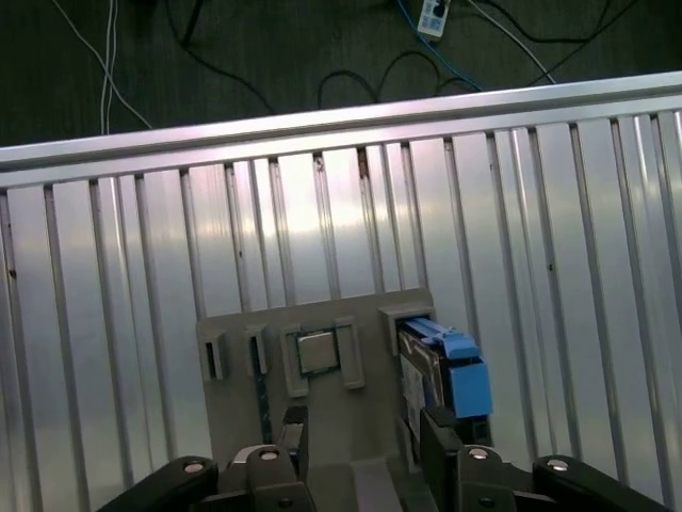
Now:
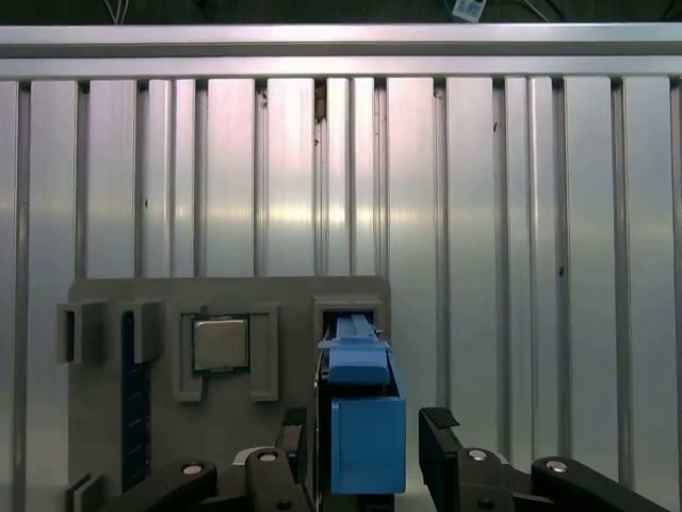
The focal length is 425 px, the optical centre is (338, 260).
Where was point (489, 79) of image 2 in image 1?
[483, 133]
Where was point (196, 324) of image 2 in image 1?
[299, 340]
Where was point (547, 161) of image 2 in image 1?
[531, 189]
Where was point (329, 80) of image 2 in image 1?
[367, 147]
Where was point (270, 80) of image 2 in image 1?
[324, 152]
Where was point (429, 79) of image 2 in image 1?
[440, 139]
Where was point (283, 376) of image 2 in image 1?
[364, 368]
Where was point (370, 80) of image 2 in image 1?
[397, 144]
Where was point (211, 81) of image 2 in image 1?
[280, 158]
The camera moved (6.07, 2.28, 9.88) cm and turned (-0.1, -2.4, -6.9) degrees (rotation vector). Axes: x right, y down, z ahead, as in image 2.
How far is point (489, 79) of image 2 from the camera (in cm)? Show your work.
Same point in image 1: (483, 133)
Lens distortion: small
Corrected for the turn = (483, 133) rotated by (0.1, 2.4, 6.9) degrees = (518, 150)
Parallax in y = 150 - 79 = 71 px
Pixels from centre = 150 - 260 = -110 px
Depth = (focal length · move down - pixels from centre · move ahead) / parallax = (425 · 2.28 - (-110) · 9.88) / 71 = (969 - (-1086.8)) / 71 = 2055.8 / 71 = 29.0 cm
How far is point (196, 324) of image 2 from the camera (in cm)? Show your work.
Same point in image 1: (299, 340)
Lens distortion: small
Corrected for the turn = (299, 340) rotated by (0.1, 2.4, 6.9) degrees = (308, 335)
Parallax in x = 308 - 196 = 112 px
Pixels from centre = 308 - 338 = -30 px
Depth = (focal length · move right - pixels from centre · move ahead) / parallax = (425 · 6.07 - (-30) · 9.88) / 112 = (2579.75 - (-296.4)) / 112 = 2876.15 / 112 = 25.7 cm
